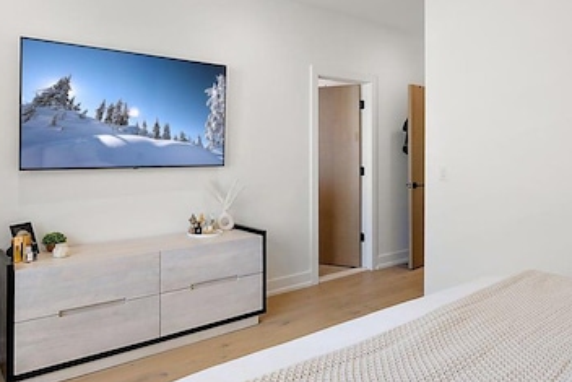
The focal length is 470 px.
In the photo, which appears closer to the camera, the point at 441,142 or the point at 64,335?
the point at 64,335

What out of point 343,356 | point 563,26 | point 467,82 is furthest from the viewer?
point 467,82

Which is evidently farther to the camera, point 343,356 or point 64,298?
point 64,298

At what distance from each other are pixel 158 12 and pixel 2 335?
2249mm

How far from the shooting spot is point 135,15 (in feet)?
10.9

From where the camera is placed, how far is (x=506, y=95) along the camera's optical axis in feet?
9.51

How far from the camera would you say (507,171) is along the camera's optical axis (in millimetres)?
2938

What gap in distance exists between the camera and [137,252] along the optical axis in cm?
301

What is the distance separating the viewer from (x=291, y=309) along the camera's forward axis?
153 inches

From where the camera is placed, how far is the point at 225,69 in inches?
147

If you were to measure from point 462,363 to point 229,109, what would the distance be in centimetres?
297

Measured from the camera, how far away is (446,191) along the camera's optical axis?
329 cm

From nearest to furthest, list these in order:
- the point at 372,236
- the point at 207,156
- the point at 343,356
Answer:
1. the point at 343,356
2. the point at 207,156
3. the point at 372,236

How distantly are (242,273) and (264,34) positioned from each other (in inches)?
78.4

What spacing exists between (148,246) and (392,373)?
2277 mm

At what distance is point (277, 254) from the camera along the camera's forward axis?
426 centimetres

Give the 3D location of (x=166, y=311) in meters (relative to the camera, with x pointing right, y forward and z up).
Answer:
(-0.73, 3.12, -0.73)

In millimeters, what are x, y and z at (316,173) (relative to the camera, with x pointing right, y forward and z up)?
(290, 4435, 183)

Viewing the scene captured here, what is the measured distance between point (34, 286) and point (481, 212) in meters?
2.66

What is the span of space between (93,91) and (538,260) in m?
2.99

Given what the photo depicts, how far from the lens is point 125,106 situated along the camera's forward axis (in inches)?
129

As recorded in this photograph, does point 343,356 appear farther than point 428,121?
No

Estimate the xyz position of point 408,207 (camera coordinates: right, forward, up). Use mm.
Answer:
(1375, 5264, -163)
